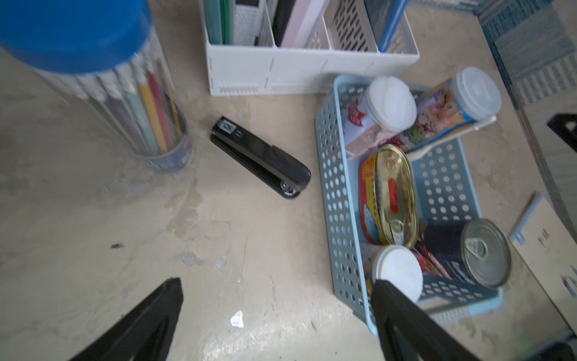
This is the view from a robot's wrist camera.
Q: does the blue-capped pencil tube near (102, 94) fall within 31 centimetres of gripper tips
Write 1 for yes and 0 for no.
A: 1
